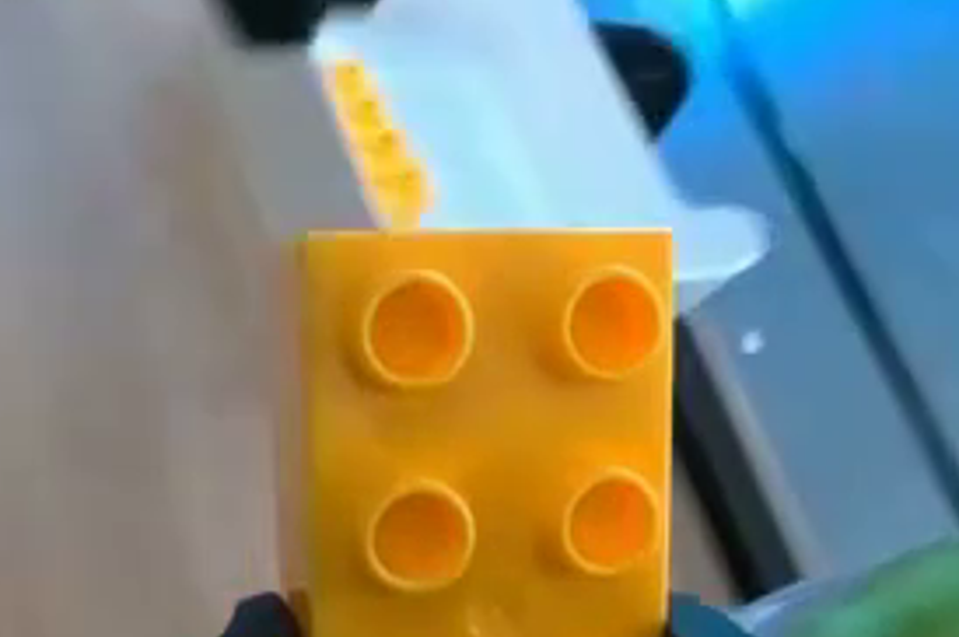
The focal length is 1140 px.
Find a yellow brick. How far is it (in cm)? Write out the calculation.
Pixel: (488, 334)
Opposite edges: (302, 607), (663, 607)
Size in the image = 663 - 302 = 361 px
Actual size ≈ 3.0 cm
Distance = focal length · actual size / size in the image = 1140 · 3.0 / 361 = 9.5 cm
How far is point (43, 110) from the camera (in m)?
0.387
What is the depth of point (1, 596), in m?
0.308
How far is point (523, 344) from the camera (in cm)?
9.0
